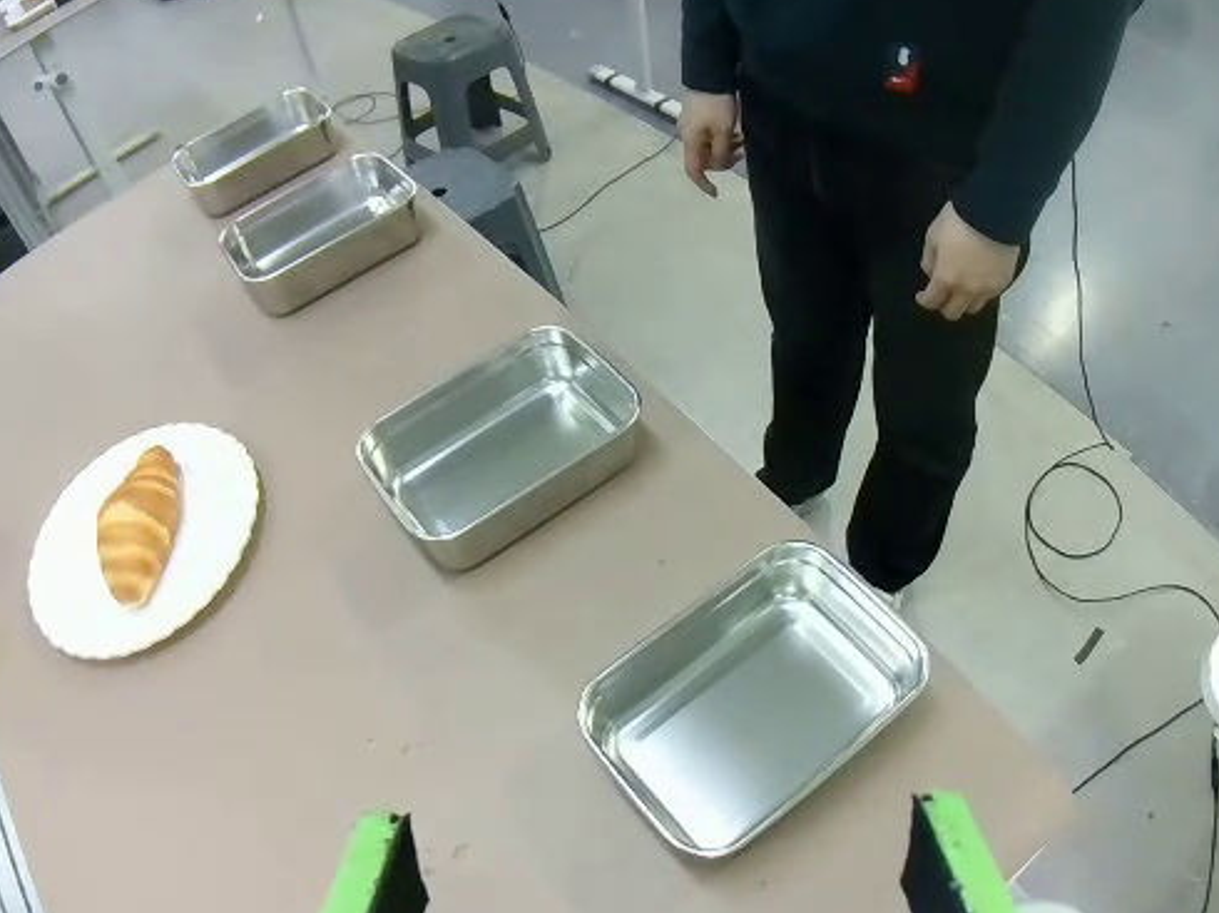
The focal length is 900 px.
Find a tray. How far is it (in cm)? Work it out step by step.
Position in the image: (757, 695)
Endpoints: (684, 612), (825, 780)
Span in pixels = sqrt((825 - 684)**2 + (780 - 612)**2) = 219 px
Physical span ~ 13.2 cm
Distance = focal length * physical span / span in pixels = 900 * 13.2 / 219 = 54.2 cm
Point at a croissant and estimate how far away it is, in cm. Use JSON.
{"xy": [133, 526], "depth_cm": 62.4}
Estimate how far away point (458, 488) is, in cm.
65.6
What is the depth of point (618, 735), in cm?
54.1
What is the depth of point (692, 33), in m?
0.874
